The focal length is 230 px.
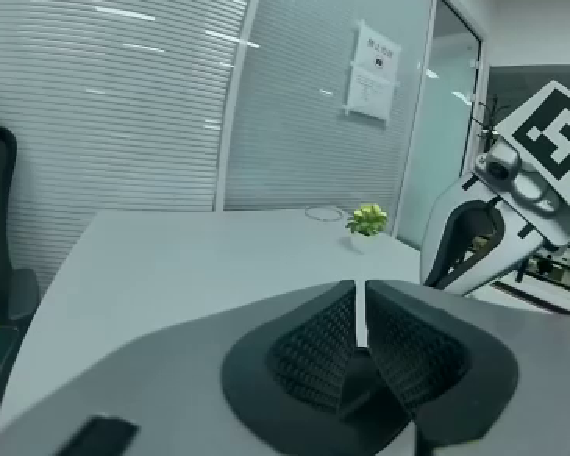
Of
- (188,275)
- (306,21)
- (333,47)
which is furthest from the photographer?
(333,47)

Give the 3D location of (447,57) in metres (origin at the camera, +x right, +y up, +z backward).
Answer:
(1.117, 1.206, -1.111)

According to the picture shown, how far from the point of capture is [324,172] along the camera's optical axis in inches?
42.40

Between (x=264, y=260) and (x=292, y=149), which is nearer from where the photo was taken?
(x=264, y=260)

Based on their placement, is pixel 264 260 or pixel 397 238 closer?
pixel 264 260

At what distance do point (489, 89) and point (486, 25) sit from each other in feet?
2.188

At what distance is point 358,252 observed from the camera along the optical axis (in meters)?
0.730

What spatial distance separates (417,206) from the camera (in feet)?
5.094

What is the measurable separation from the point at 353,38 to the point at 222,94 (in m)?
0.662

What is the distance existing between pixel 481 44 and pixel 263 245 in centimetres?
239.2

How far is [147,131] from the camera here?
2.477 ft

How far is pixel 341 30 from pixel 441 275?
1.117 meters

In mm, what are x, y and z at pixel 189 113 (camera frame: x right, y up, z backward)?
(-355, 381, -778)

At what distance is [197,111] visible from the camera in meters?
0.785

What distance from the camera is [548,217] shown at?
0.331ft

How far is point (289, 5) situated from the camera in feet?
2.269

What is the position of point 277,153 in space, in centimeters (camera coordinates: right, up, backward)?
(-4.0, 30.2, -95.8)

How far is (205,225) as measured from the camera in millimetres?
811

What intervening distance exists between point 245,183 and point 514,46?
244.8 centimetres

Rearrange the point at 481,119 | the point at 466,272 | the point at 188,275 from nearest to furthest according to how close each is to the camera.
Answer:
the point at 466,272 < the point at 188,275 < the point at 481,119

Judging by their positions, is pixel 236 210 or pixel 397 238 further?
pixel 397 238

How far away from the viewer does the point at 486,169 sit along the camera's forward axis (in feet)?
0.450

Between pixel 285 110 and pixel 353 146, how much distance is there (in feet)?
1.323
